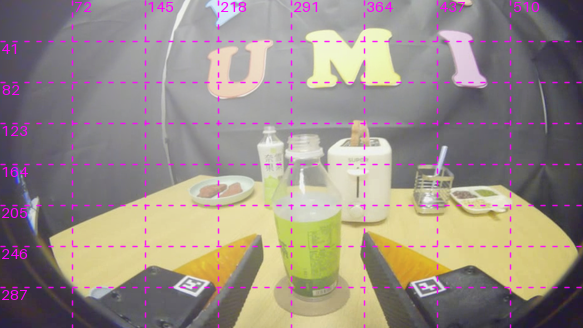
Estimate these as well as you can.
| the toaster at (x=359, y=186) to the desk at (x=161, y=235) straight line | 44.5cm |
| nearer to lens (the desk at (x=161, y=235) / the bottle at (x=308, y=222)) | the bottle |
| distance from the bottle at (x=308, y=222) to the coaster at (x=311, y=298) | 14.0cm |
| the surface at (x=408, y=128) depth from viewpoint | 58.4cm |
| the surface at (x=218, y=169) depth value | 85.1cm |
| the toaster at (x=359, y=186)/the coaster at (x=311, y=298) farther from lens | the toaster |
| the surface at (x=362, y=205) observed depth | 37.0cm |
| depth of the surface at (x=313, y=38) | 63.0cm |
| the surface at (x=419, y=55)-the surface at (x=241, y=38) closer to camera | the surface at (x=419, y=55) |
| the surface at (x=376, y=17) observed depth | 52.5cm |
